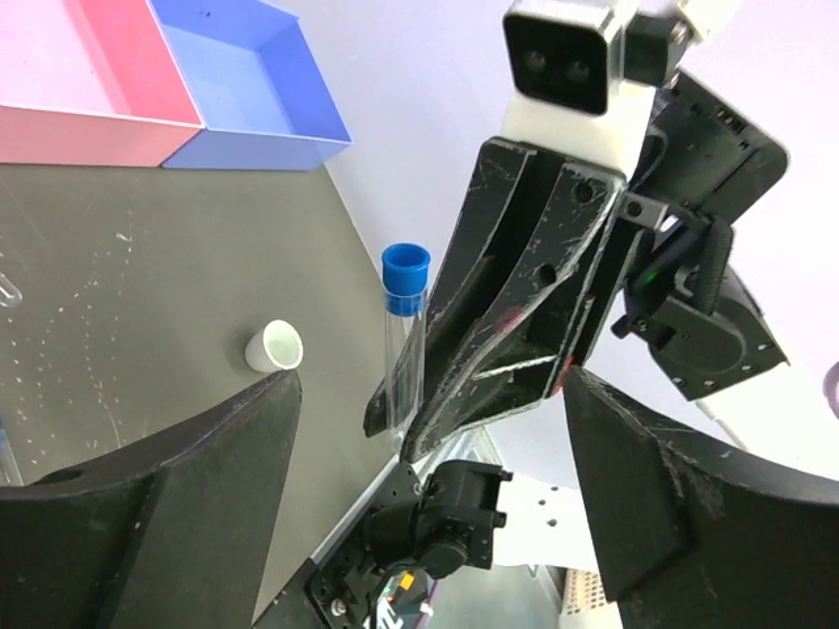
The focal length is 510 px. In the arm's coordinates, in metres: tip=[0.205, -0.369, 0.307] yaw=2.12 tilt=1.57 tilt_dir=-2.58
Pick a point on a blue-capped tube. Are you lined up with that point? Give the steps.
Blue-capped tube: at (407, 261)
Where the gripper would land if lowered straight down: (2, 548)
Offset right in the image ≈ -0.028 m (measured parallel to the ground, though from here the point appears right of the landing spot)
Offset up in the image ≈ 0.018 m
Image right, in the arm's axes = (cos(yaw), sin(yaw)) = (cos(2.12), sin(2.12)) = (-0.522, 0.853)
Image up, in the arm's axes = (-sin(yaw), cos(yaw)) = (-0.853, -0.522)
Move = offset right * image right + offset up * image up = -0.028 * (-0.522, 0.853) + 0.018 * (-0.853, -0.522) = (-0.001, -0.033) m
Target = tip + move = (0.205, -0.369) + (-0.001, -0.033) = (0.204, -0.402) m
Distance to move = sqrt((-0.001)^2 + (-0.033)^2) = 0.033 m
Lined up (within 0.02 m)? 0.033 >= 0.02, so no
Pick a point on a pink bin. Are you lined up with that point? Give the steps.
Pink bin: at (95, 95)
Where the gripper would land if lowered straight down: (2, 548)
Offset right in the image ≈ -0.105 m (measured parallel to the ground, though from here the point appears right of the landing spot)
Offset up in the image ≈ 0.330 m
Image right, in the arm's axes = (cos(yaw), sin(yaw)) = (cos(2.12), sin(2.12)) = (-0.522, 0.853)
Image up, in the arm's axes = (-sin(yaw), cos(yaw)) = (-0.853, -0.522)
Move = offset right * image right + offset up * image up = -0.105 * (-0.522, 0.853) + 0.330 * (-0.853, -0.522) = (-0.227, -0.262) m
Target = tip + move = (0.205, -0.369) + (-0.227, -0.262) = (-0.022, -0.631) m
Distance to move = sqrt((-0.227)^2 + (-0.262)^2) = 0.347 m
Lined up (within 0.02 m)? 0.347 >= 0.02, so no
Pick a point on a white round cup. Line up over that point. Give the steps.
White round cup: at (275, 347)
Where the gripper would land if lowered straight down: (2, 548)
Offset right in the image ≈ 0.116 m
Offset up in the image ≈ 0.195 m
Image right, in the arm's axes = (cos(yaw), sin(yaw)) = (cos(2.12), sin(2.12)) = (-0.522, 0.853)
Image up, in the arm's axes = (-sin(yaw), cos(yaw)) = (-0.853, -0.522)
Move = offset right * image right + offset up * image up = 0.116 * (-0.522, 0.853) + 0.195 * (-0.853, -0.522) = (-0.227, -0.003) m
Target = tip + move = (0.205, -0.369) + (-0.227, -0.003) = (-0.022, -0.372) m
Distance to move = sqrt((-0.227)^2 + (-0.003)^2) = 0.227 m
Lined up to begin with (within 0.02 m)? 0.227 >= 0.02, so no
